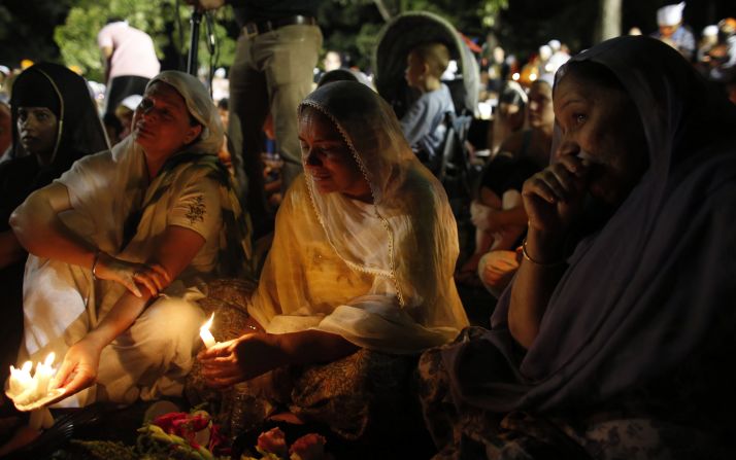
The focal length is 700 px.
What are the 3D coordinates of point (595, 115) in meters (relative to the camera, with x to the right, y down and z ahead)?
(0.60, -0.30, 1.87)

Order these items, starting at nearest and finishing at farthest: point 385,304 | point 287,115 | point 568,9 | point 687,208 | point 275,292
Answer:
point 687,208
point 385,304
point 275,292
point 287,115
point 568,9

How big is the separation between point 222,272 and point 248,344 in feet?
3.39

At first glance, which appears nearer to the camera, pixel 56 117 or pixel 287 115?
pixel 56 117

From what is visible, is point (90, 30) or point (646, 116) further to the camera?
point (90, 30)

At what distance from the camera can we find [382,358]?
8.70 feet

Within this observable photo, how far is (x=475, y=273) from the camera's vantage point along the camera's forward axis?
5223mm

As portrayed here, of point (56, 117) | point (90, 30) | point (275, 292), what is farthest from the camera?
point (90, 30)

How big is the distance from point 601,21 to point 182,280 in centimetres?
948

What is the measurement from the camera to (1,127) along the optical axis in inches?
200

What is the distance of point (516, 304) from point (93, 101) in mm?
3052

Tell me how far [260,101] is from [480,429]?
3.76m

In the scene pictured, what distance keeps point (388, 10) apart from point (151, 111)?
1702 centimetres

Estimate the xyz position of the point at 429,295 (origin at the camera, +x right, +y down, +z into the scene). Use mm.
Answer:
(241, 260, 2771)

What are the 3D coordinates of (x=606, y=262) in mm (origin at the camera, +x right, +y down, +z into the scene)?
(628, 87, 1853)

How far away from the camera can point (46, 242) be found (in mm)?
3256

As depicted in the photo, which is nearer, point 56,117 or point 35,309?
point 35,309

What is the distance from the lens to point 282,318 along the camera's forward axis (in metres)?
3.01

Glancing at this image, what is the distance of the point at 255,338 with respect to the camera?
273 cm

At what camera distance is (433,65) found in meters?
6.67

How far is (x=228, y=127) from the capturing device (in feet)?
17.4

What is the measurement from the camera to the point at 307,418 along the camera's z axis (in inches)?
116

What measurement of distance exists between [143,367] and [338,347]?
109 centimetres
